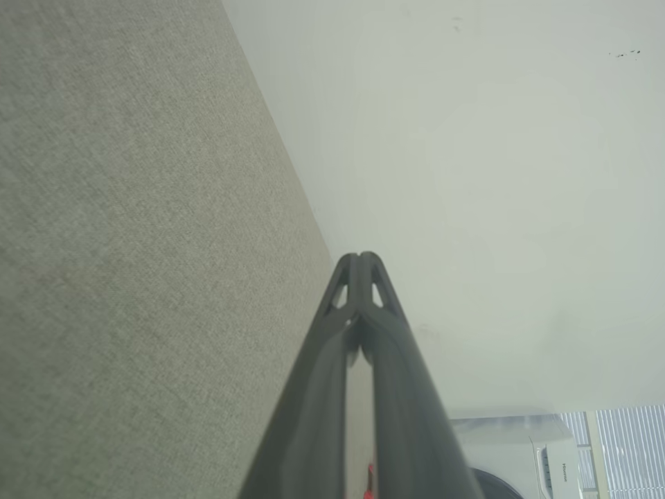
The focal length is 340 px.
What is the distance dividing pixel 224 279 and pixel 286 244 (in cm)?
11.0

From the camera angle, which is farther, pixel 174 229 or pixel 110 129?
pixel 174 229

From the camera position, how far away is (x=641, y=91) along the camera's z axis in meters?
0.475

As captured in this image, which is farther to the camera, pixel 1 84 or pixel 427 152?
pixel 427 152

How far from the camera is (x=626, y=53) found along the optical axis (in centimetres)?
44.8

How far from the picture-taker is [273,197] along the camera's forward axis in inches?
13.53

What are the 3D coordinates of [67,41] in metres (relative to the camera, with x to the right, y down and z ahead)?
(-0.126, -0.099, 0.167)

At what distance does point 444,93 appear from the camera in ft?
1.749

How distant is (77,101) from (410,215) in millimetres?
590

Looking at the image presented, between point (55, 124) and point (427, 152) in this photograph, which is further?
point (427, 152)

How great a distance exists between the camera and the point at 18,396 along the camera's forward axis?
13.6cm

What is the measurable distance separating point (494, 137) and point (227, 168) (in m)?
0.482

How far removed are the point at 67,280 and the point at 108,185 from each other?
50 mm

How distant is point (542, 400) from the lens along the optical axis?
1.002 m

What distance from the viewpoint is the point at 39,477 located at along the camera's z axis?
13.8cm

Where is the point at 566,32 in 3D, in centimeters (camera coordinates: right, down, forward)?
(34.4, -32.2, 44.9)

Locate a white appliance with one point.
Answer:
[527, 450]

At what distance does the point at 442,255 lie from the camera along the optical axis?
0.740 metres
